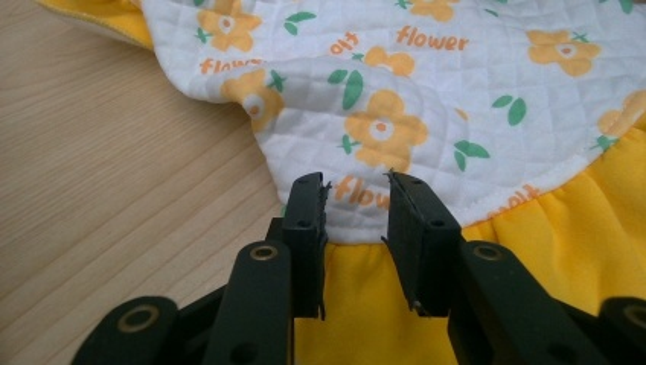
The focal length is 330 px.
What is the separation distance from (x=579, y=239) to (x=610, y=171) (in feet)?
0.10

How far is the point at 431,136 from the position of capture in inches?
4.49

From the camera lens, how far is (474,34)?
150 mm

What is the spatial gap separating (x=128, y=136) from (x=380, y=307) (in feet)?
0.42

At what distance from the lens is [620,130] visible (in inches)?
5.16

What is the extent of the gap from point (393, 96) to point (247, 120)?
0.07 metres

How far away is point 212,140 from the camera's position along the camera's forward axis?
0.470ft

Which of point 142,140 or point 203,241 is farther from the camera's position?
point 142,140

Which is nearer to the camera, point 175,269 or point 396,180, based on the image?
point 396,180

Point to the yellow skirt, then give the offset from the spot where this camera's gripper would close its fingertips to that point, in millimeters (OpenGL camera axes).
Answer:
(534,251), offset (58, -15, 9)

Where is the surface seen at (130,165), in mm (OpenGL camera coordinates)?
(-82, 8, -139)

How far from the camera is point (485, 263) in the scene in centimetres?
6.7

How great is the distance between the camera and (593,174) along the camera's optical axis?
127mm

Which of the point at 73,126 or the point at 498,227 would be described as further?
the point at 73,126

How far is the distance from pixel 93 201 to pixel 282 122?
0.276 ft

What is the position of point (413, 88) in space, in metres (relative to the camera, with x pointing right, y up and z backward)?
(0.034, 0.036, -0.125)

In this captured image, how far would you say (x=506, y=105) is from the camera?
128mm

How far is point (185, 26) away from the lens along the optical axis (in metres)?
0.15
